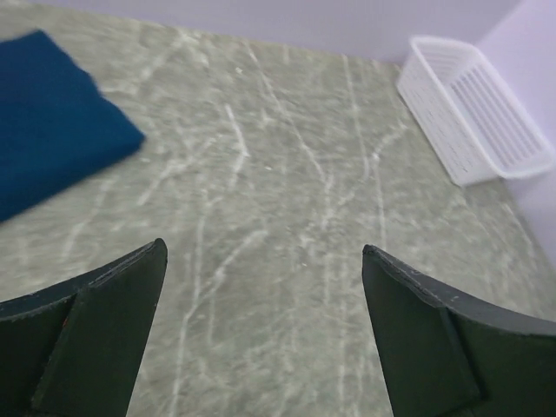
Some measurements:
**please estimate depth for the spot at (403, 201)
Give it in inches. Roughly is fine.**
24 inches.

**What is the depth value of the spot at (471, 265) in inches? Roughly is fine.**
24 inches.

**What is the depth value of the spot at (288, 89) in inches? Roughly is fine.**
25 inches.

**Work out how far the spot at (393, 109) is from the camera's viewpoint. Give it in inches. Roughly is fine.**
29 inches.

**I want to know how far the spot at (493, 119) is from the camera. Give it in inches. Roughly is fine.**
31 inches.

